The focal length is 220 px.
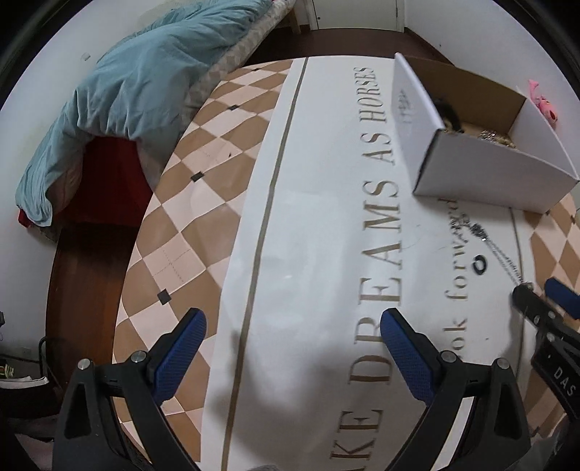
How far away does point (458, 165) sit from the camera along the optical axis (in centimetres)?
11.0

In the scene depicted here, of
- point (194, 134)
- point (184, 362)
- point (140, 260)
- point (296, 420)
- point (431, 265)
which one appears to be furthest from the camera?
point (194, 134)

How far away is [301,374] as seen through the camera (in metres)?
0.13

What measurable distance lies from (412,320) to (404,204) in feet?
0.29

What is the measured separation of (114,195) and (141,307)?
1.336 feet

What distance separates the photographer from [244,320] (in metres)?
0.15

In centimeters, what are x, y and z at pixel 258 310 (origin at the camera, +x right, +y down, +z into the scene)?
(-2.3, 4.4, 14.9)

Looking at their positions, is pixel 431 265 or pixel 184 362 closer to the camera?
pixel 184 362

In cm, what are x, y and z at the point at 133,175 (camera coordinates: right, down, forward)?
(-30.3, -13.5, 33.0)

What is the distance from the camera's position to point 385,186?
164 mm

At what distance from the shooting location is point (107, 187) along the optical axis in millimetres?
373

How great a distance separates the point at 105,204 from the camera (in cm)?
44.4

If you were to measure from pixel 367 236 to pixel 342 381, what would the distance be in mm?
101

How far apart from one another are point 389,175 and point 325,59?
260 millimetres

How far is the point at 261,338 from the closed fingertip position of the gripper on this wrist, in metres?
0.04

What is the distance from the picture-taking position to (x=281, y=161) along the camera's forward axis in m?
0.19

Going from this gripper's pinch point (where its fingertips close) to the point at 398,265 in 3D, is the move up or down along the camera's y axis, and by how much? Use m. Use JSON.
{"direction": "up", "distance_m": 0.022}

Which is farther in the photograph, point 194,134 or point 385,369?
point 194,134

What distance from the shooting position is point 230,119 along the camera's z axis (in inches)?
9.26

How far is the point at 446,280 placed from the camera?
12.9 centimetres

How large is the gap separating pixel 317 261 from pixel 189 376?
0.441ft

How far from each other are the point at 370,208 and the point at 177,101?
0.32 m

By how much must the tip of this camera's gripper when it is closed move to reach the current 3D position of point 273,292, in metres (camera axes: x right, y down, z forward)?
(-0.013, -0.003, 0.021)

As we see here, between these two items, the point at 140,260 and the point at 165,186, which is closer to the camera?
the point at 140,260

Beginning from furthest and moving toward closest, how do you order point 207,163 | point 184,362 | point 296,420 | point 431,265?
1. point 207,163
2. point 431,265
3. point 296,420
4. point 184,362

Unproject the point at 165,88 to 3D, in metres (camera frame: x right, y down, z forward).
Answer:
(-0.185, -0.230, 0.223)

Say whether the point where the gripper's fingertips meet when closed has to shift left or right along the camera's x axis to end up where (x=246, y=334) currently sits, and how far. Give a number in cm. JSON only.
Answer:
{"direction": "left", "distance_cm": 3.1}
